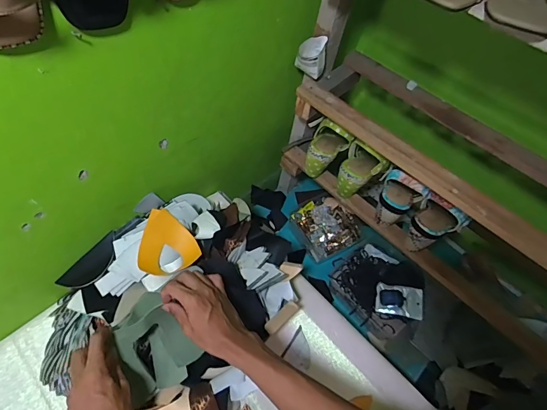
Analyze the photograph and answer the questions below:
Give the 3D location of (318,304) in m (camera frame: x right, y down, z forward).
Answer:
(0.088, 0.202, 0.814)

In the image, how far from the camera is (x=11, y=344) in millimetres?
696

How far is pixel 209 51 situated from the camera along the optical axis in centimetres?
57.0

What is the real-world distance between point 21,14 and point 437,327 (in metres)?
0.968

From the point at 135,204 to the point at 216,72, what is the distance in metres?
0.302

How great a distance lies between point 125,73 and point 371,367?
68.5cm

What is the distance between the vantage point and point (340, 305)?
0.965 metres

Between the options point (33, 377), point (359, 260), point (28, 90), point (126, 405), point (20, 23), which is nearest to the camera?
point (20, 23)

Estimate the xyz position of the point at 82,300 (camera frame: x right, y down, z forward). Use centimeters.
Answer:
(-34.5, 16.9, 65.2)

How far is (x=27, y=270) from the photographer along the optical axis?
61.7 centimetres

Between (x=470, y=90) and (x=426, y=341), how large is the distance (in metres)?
0.562

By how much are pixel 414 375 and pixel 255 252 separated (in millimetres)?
489

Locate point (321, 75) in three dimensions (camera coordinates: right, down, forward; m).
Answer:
(0.097, -0.275, 0.768)

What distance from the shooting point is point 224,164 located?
0.872 m

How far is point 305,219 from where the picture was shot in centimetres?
101.4

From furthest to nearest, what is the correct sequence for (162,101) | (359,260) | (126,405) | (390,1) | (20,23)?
1. (359,260)
2. (390,1)
3. (162,101)
4. (126,405)
5. (20,23)

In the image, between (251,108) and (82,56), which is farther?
(251,108)

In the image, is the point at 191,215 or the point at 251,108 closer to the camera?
the point at 191,215

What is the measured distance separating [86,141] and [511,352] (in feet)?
3.209

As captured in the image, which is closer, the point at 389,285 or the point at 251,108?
the point at 251,108

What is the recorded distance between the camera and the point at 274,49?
27.53 inches

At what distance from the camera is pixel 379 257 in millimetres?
1005

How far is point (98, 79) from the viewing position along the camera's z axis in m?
0.450
